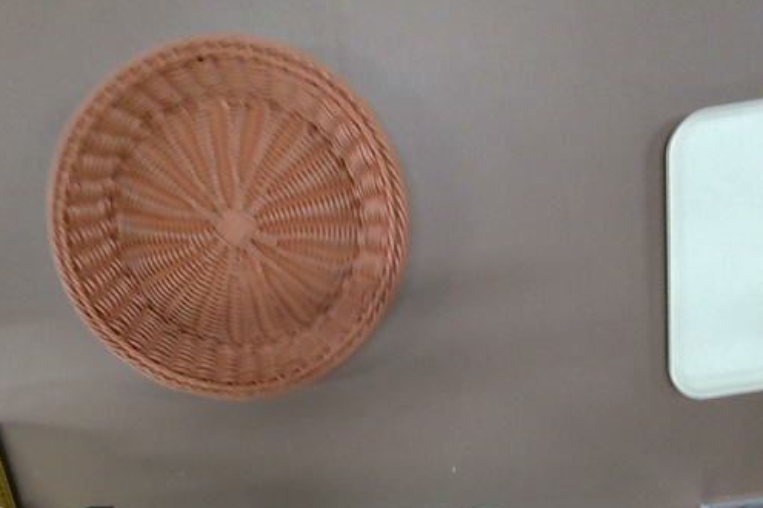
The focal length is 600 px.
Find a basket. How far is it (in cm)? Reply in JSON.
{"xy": [231, 214], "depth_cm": 52.6}
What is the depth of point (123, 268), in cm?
53.7
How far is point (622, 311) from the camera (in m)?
0.56
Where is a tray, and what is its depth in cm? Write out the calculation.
Pixel: (754, 257)
Edges: (747, 102), (747, 393)
Apparent size = 393 - 102 = 291 px
True size ≈ 26.9 cm
Distance = focal length · true size / apparent size = 600 · 26.9 / 291 = 55.5 cm
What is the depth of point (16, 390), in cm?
58.4
